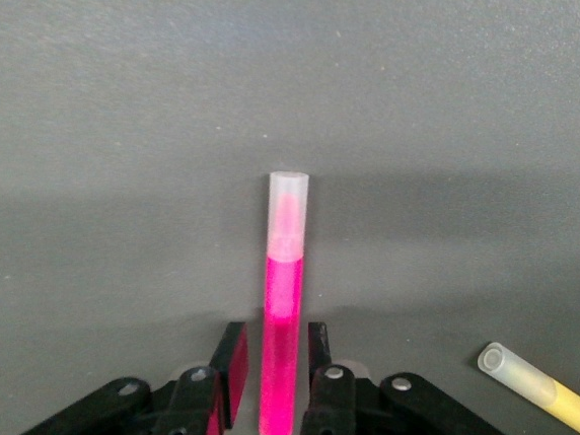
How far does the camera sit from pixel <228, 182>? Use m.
The camera is 0.166 m from pixel <228, 182>.

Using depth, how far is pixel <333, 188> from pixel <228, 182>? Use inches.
Approximately 1.7 in.

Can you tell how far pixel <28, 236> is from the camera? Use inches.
Maybe 6.7 in.

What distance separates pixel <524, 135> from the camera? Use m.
About 0.161 m.

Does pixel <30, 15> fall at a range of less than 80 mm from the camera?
no

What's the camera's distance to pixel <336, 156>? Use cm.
The camera is 16.3 cm from pixel <336, 156>.

